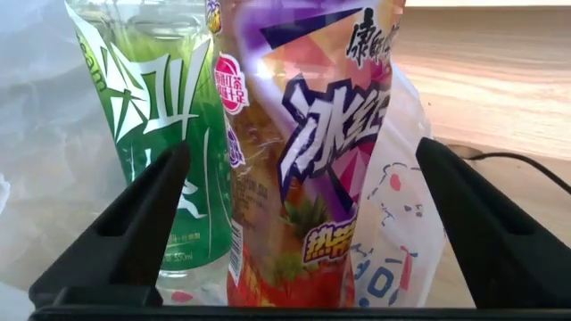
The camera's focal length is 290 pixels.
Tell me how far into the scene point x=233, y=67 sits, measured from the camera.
0.09m.
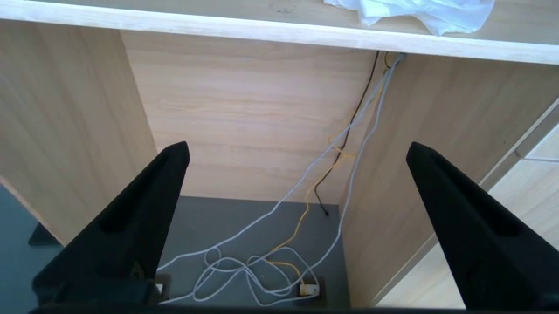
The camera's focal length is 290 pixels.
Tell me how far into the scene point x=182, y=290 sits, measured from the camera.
1.07m.
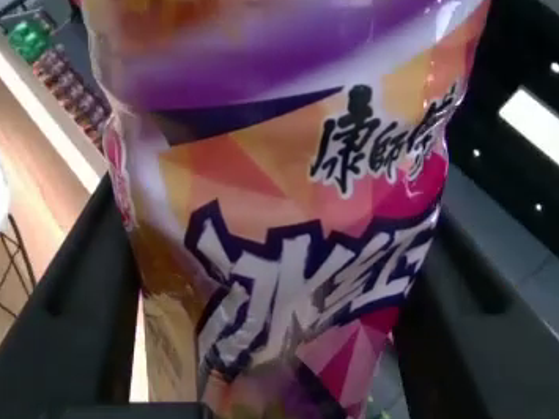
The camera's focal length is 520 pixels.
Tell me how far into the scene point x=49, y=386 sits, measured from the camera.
0.07m.
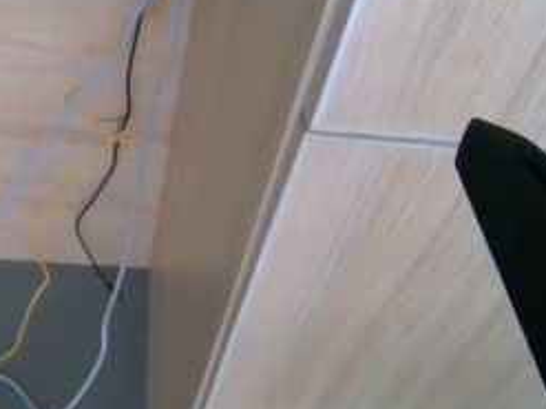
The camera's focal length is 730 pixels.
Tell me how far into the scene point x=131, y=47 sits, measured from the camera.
0.94m.
